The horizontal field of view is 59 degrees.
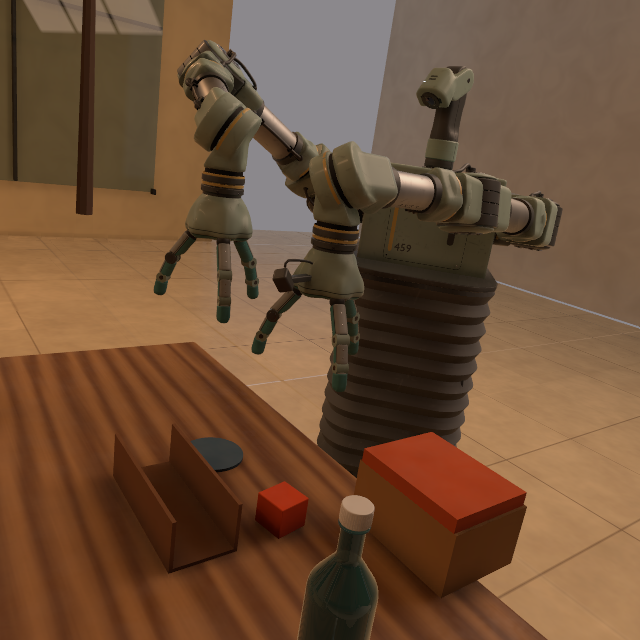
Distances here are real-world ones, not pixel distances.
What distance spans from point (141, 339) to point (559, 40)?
18.901ft

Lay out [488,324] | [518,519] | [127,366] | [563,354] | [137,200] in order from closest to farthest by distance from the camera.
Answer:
[518,519], [127,366], [563,354], [488,324], [137,200]

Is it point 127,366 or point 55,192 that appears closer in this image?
point 127,366

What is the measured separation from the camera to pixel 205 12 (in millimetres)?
6052

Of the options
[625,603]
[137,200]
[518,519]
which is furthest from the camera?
[137,200]

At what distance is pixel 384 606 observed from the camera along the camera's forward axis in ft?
2.169

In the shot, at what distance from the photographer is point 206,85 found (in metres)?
0.830

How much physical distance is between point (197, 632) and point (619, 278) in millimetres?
6316

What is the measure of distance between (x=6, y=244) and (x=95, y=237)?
101.0 cm

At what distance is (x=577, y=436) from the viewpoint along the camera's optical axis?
298.5 centimetres

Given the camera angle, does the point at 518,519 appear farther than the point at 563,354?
No

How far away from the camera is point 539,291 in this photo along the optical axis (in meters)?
6.693

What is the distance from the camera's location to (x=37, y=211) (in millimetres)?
5720

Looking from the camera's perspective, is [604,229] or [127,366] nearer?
[127,366]

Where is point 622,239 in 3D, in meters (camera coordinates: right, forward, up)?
(3.157, 5.887, 0.840)

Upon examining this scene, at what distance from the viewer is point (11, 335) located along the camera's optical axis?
10.483 ft

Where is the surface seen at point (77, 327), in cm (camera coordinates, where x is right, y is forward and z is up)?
(-149.0, 346.5, -4.6)

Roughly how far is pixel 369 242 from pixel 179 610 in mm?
799

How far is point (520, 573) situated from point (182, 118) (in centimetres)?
579.3

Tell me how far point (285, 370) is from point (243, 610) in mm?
2659

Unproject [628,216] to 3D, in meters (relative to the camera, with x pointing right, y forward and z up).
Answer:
(3.186, 5.826, 1.069)

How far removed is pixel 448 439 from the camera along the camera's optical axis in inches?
47.00

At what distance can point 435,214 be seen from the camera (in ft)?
2.599
